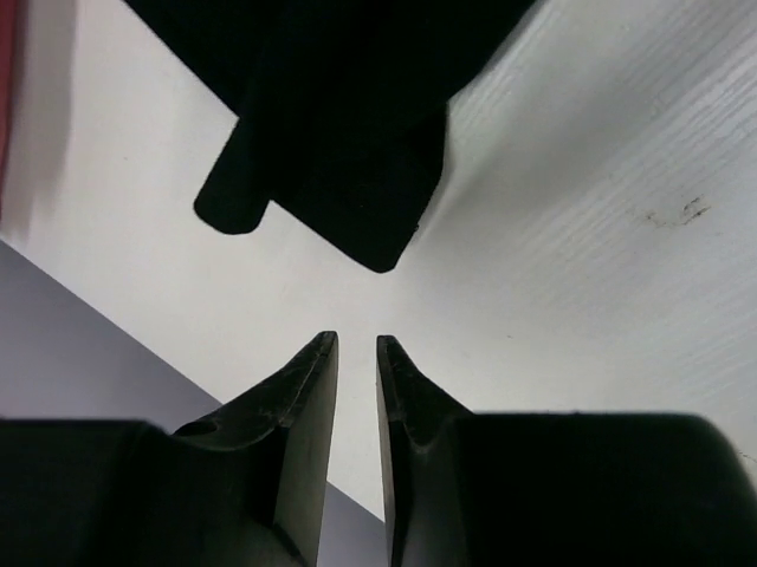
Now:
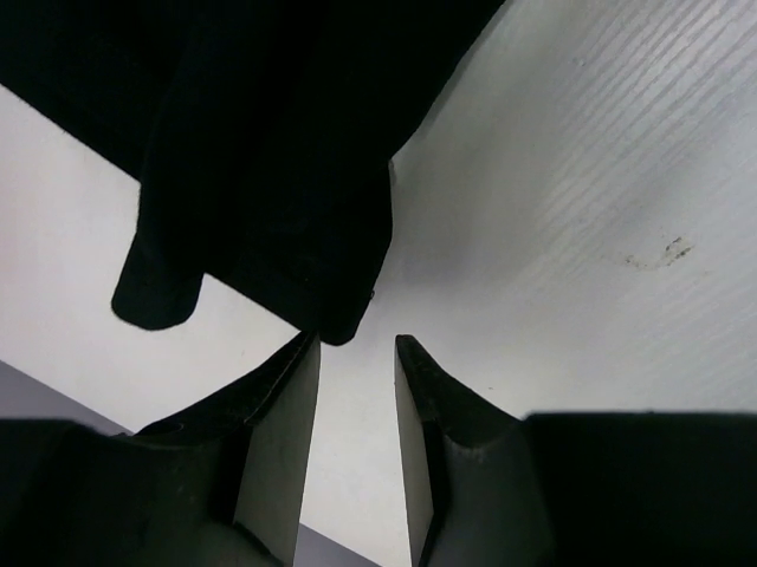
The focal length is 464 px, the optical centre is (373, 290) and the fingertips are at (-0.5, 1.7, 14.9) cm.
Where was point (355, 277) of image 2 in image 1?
[404, 208]
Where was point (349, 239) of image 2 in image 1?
[406, 171]
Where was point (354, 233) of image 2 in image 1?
[411, 166]
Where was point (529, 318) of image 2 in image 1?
[552, 268]
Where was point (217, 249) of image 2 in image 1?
[291, 168]
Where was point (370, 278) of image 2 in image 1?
[417, 211]
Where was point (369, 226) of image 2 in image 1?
[423, 163]
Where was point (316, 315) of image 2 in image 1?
[363, 242]
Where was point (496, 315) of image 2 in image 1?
[522, 263]
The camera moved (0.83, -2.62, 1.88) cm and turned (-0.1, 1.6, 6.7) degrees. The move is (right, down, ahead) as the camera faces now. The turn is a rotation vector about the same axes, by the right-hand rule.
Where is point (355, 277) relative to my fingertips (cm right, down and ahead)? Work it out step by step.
Match in image 1: (404, 208)
Lens distortion: small
With the camera's turn undone = (404, 208) rotated by (0.1, -1.6, -6.7) degrees = (381, 205)
Shift in y = 205 - 277 = -72 px
Pixels from centre = 205 - 290 = -85 px
Depth = (focal length · move down - pixels from centre · move ahead) / shift = (464 · (-2.62) - (-85) · 1.88) / (-72) = (-1215.68 - (-159.8)) / (-72) = -1055.88 / (-72) = 14.7 cm
Right of the camera = (x - centre x) · depth / focal length = (355 - 373) · 14.7 / 464 = -0.6 cm
Down from the camera = (y - centre y) · depth / focal length = (277 - 290) · 14.7 / 464 = -0.4 cm
Offset = (right, down, depth) - fingertips = (-0.6, -0.4, 14.7) - (-0.5, 1.7, 14.9) = (-0.1, -2.1, -0.2) cm
Would the fingertips close on that exact spot? maybe
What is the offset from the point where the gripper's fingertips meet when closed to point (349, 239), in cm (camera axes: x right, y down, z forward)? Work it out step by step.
Match in image 1: (406, 171)
Lens distortion: small
With the camera's turn undone = (406, 171) rotated by (0.1, -1.6, -6.7) degrees = (379, 168)
Shift in y = 168 - 239 = -71 px
Pixels from centre = 168 - 290 = -122 px
Depth = (focal length · move down - pixels from centre · move ahead) / shift = (464 · (-2.62) - (-122) · 1.88) / (-71) = (-1215.68 - (-229.36)) / (-71) = -986.32 / (-71) = 13.9 cm
Right of the camera = (x - centre x) · depth / focal length = (349 - 373) · 13.9 / 464 = -0.7 cm
Down from the camera = (y - centre y) · depth / focal length = (239 - 290) · 13.9 / 464 = -1.5 cm
Offset = (right, down, depth) - fingertips = (-0.7, -1.5, 13.9) - (-0.5, 1.7, 14.9) = (-0.2, -3.2, -1.0) cm
Would the fingertips close on that exact spot? no
